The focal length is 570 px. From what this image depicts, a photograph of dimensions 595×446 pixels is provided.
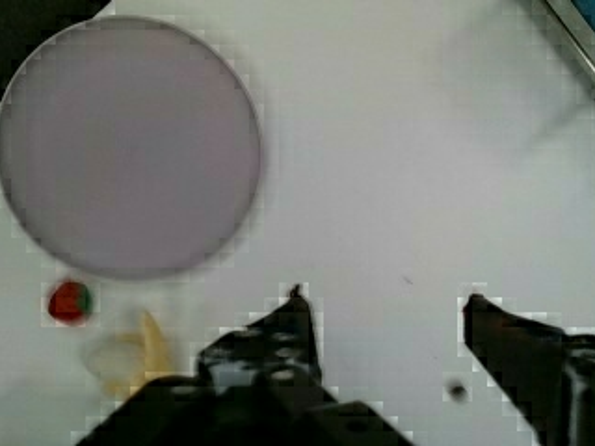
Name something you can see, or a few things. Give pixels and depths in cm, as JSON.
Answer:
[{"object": "strawberry", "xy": [71, 303], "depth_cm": 51.8}, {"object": "grey-lilac plate", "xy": [129, 149], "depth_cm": 50.5}, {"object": "banana", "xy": [157, 352], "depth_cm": 50.9}]

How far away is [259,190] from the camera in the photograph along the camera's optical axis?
0.52 m

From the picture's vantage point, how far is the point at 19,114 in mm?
500

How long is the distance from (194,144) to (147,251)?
4.14 inches

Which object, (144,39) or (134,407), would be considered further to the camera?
(144,39)

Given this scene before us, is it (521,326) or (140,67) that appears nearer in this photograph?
(521,326)

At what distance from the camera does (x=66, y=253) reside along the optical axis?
0.51 m

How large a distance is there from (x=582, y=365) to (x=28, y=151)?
19.37 inches

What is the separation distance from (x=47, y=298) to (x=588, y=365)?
1.616ft

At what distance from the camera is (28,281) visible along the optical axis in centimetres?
51.9

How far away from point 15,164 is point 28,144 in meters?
0.02

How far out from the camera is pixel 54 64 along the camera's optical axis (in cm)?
49.9

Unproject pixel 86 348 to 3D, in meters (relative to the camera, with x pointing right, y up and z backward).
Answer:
(-0.191, -0.114, -0.517)

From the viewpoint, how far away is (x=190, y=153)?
511 millimetres

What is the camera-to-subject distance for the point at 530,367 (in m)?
0.14

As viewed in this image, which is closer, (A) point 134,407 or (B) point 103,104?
(A) point 134,407

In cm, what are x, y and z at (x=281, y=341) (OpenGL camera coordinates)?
(-0.4, -2.7, -12.9)

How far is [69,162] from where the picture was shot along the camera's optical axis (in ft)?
1.65
